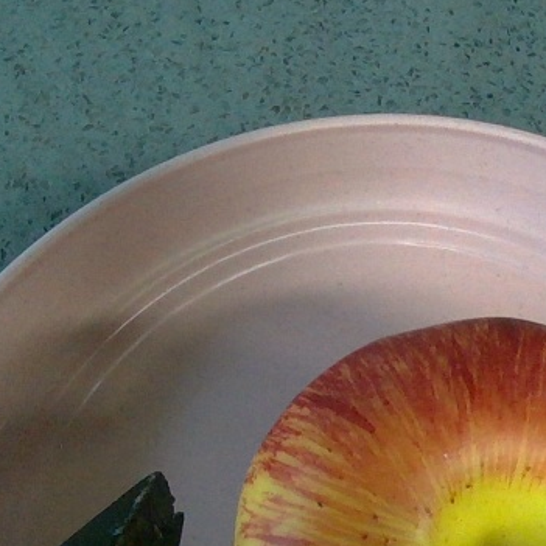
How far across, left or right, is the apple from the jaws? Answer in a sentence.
Measured left/right from the fingertips, the apple sits 0.2 inches right.

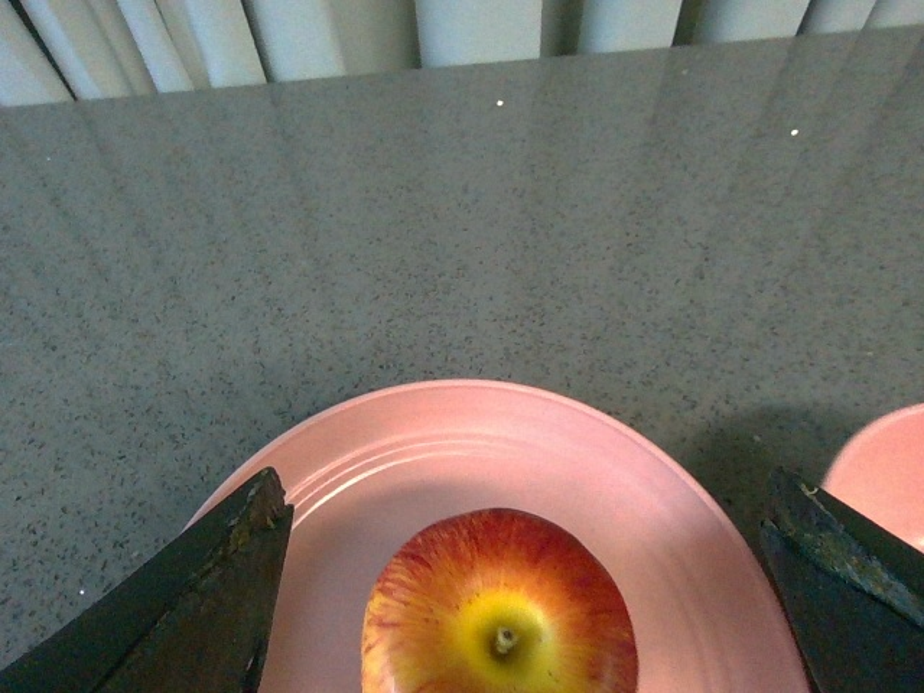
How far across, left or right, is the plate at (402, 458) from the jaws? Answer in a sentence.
Measured left/right from the fingertips, the plate at (402, 458) sits 1.2 inches left.

